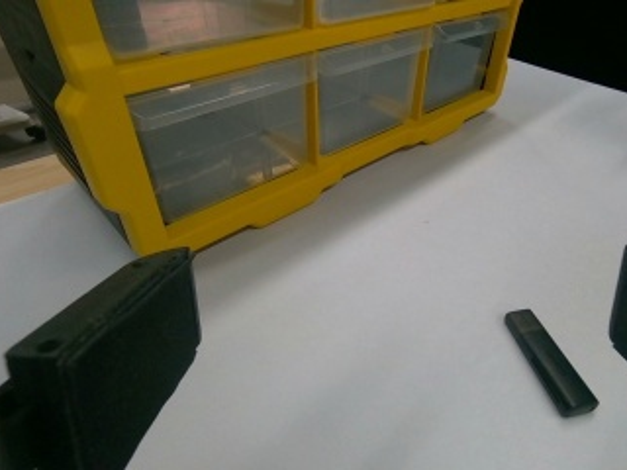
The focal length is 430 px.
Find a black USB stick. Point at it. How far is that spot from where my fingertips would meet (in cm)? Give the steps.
Where the fingertips would meet: pixel (395, 263), depth: about 11.4 cm
Black USB stick: pixel (571, 394), depth: about 20.2 cm
Ahead = object depth - fingertip depth = 20.2 - 11.4 = 8.8 cm
Right of the fingertips: about 9.2 cm
Down from the fingertips: about 6.9 cm
Straight-line distance = sqrt(ahead^2 + right^2 + down^2) = sqrt(8.8^2 + 9.2^2 + 6.9^2) = 14.5 cm
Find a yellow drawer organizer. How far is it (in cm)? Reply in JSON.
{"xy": [232, 100], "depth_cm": 23.2}
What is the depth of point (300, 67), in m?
0.257
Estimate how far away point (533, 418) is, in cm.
20.0
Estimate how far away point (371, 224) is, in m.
0.308
